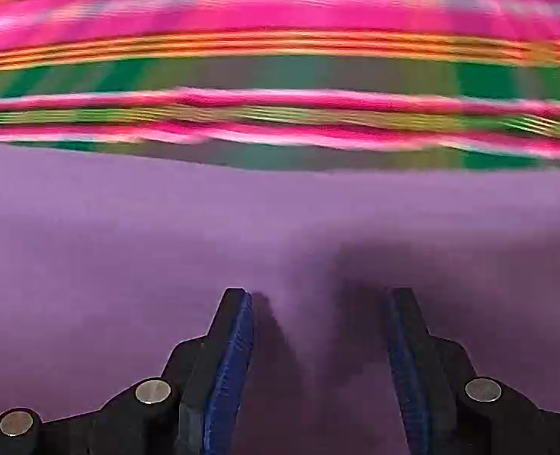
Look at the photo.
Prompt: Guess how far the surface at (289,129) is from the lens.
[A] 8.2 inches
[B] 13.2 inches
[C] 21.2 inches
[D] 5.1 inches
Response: [A] 8.2 inches

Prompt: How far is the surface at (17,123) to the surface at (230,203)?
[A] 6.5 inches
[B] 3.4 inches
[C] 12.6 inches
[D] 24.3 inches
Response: [A] 6.5 inches

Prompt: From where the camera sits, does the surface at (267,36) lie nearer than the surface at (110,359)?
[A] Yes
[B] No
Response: [B] No

